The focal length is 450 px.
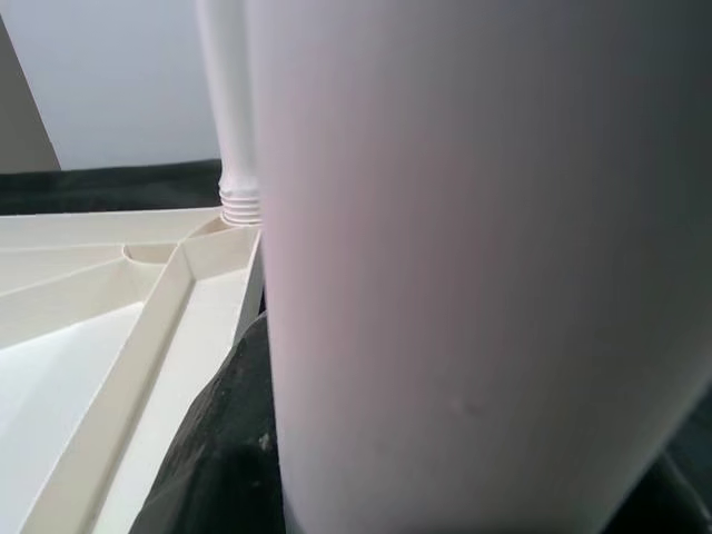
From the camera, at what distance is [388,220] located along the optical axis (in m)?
0.05

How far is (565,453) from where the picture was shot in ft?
0.19

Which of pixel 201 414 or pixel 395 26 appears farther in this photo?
pixel 201 414

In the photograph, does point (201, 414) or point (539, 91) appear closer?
point (539, 91)

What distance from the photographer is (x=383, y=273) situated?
5.2 centimetres

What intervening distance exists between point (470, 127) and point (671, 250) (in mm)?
25

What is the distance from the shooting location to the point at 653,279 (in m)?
0.05

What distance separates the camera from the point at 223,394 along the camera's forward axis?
0.215ft

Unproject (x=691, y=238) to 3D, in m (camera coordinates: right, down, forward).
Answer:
(0.035, -0.002, 0.047)

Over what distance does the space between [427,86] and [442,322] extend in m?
0.03

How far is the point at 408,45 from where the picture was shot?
1.78 inches

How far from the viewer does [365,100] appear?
0.157ft

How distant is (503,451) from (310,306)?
0.03m

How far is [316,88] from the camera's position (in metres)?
0.05

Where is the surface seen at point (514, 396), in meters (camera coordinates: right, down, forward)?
(0.019, 0.016, 0.053)

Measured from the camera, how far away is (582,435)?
0.184 ft

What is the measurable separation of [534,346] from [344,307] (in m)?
0.02

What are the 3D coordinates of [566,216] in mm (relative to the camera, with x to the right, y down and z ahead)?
(22, -5, 47)
